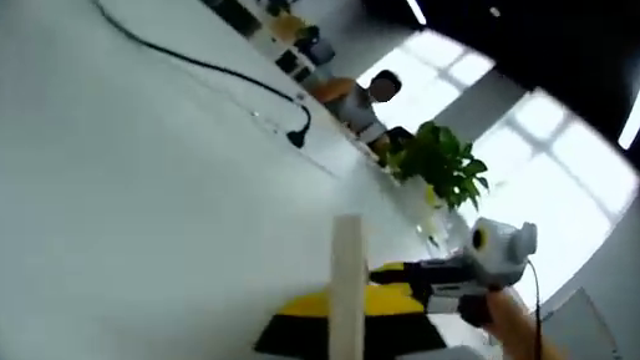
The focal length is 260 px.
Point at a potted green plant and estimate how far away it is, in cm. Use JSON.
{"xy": [433, 156], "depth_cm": 95.9}
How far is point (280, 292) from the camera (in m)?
0.174
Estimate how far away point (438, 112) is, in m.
3.005
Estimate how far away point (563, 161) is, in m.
1.961
